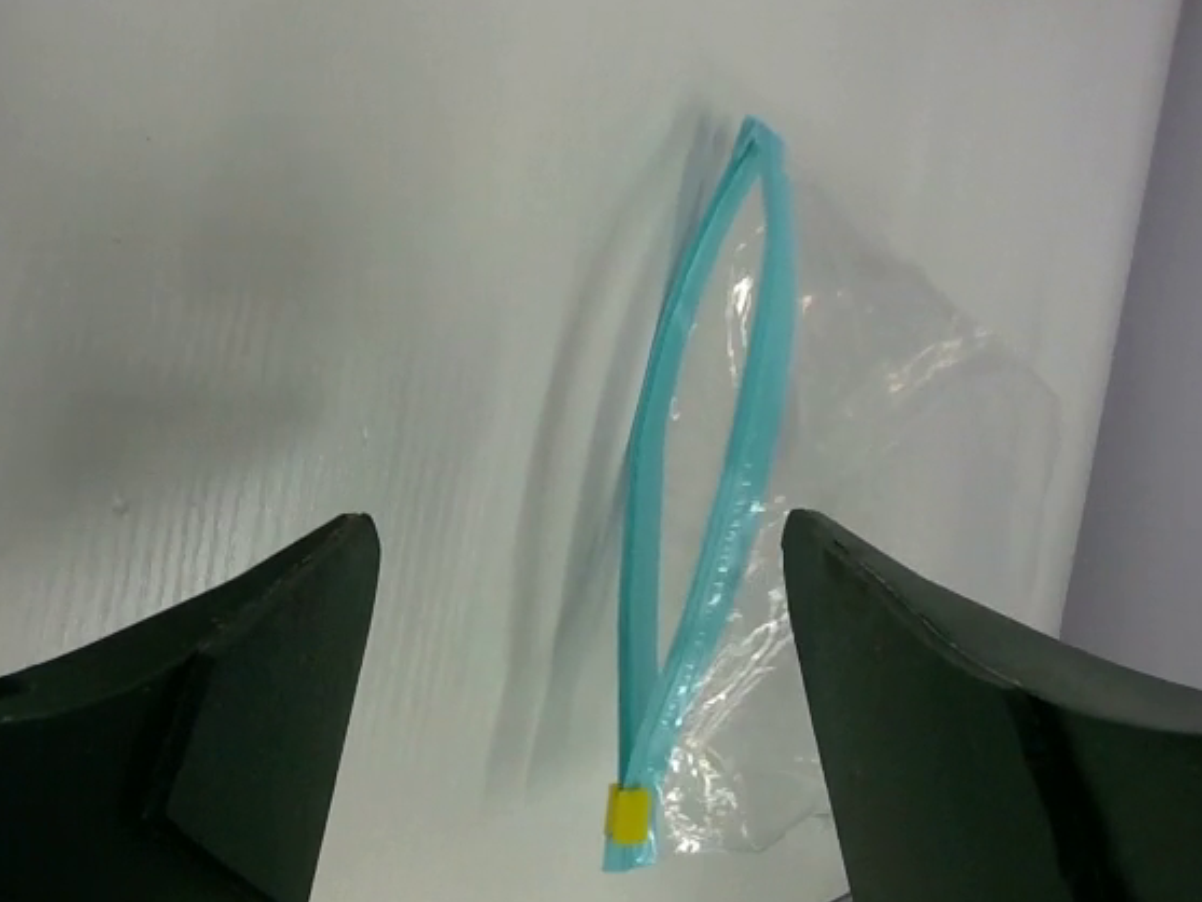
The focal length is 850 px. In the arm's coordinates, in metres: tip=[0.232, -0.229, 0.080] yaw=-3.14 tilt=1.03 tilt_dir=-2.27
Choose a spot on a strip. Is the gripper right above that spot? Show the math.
Strip: pixel (642, 557)
Spot straight below the gripper: (361, 477)
Gap right in the picture ~ 0.088 m
Gap up in the picture ~ -0.037 m
Picture right, in the arm's axes = (cos(yaw), sin(yaw)) = (cos(-3.14), sin(-3.14)) = (-1.000, -0.002)
Picture up, in the arm's axes = (-sin(yaw), cos(yaw)) = (0.002, -1.000)
Move = gap right * picture right + gap up * picture up = 0.088 * (-1.000, -0.002) + (-0.037) * (0.002, -1.000) = (-0.088, 0.037) m
Target = tip + move = (0.232, -0.229) + (-0.088, 0.037) = (0.144, -0.192) m
Length of the move = sqrt((-0.088)**2 + 0.037**2) = 0.095 m
Lined up (within 0.02 m)? 0.095 >= 0.02, so no
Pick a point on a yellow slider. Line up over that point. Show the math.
Yellow slider: pixel (629, 816)
Spot straight below the gripper: (361, 477)
Gap right in the picture ~ 0.053 m
Gap up in the picture ~ -0.095 m
Picture right, in the arm's axes = (cos(yaw), sin(yaw)) = (cos(-3.14), sin(-3.14)) = (-1.000, -0.002)
Picture up, in the arm's axes = (-sin(yaw), cos(yaw)) = (0.002, -1.000)
Move = gap right * picture right + gap up * picture up = 0.053 * (-1.000, -0.002) + (-0.095) * (0.002, -1.000) = (-0.053, 0.095) m
Target = tip + move = (0.232, -0.229) + (-0.053, 0.095) = (0.179, -0.134) m
Length of the move = sqrt((-0.053)**2 + 0.095**2) = 0.109 m
Already lined up (within 0.02 m)? 0.109 >= 0.02, so no
